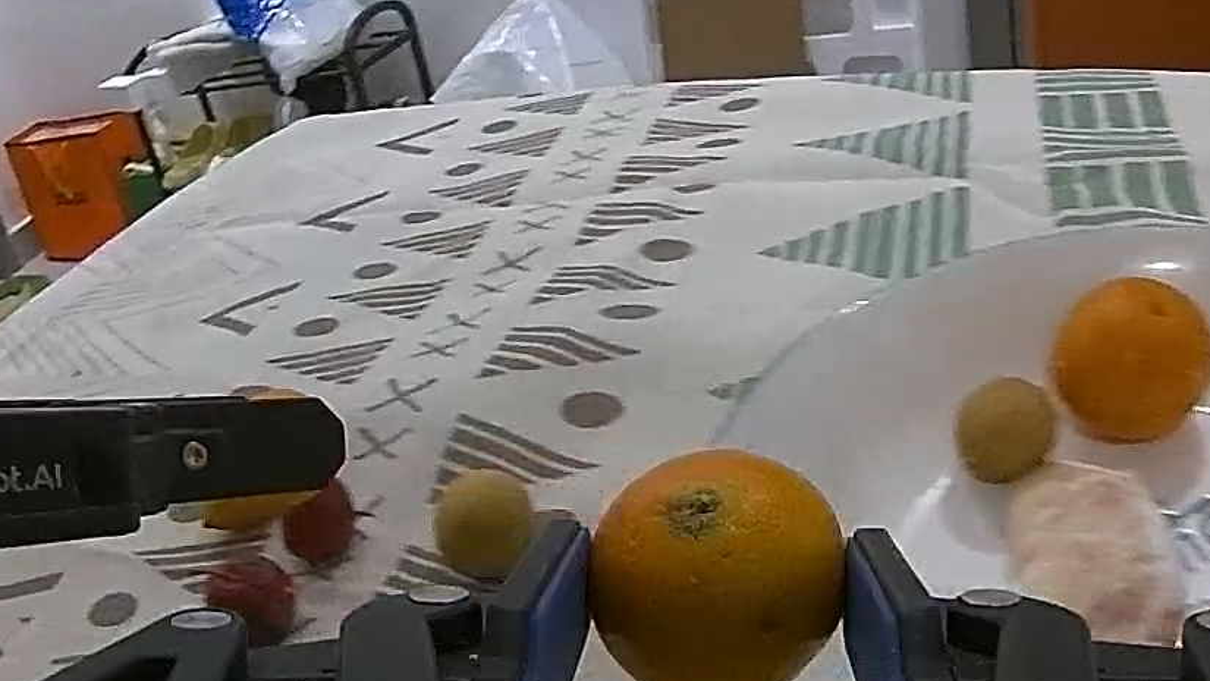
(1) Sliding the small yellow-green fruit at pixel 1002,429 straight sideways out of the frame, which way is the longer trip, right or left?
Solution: Left
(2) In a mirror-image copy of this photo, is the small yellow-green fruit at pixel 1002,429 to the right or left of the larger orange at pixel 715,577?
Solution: Left
